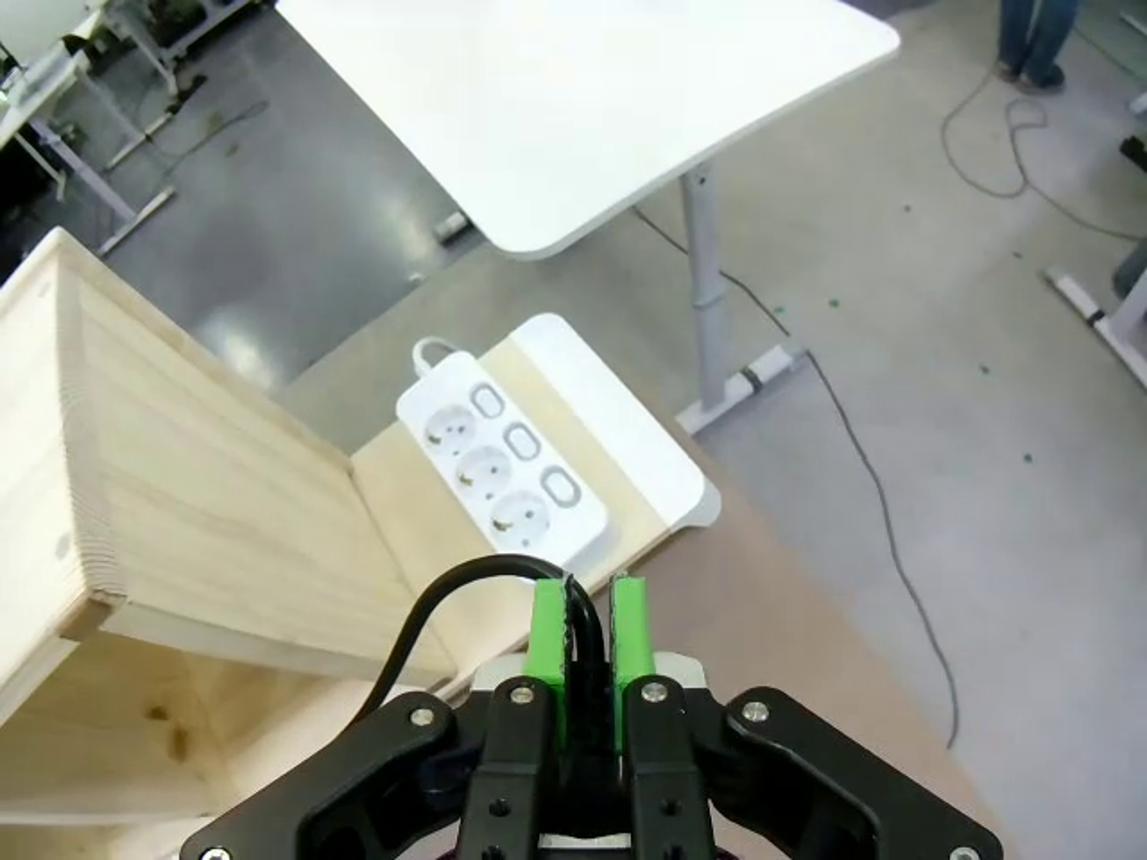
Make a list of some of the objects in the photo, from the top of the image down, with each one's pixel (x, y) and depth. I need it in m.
- white table: [545, 120]; 0.693 m
- white power strip: [522, 495]; 0.398 m
- wooden box shelf: [156, 509]; 0.204 m

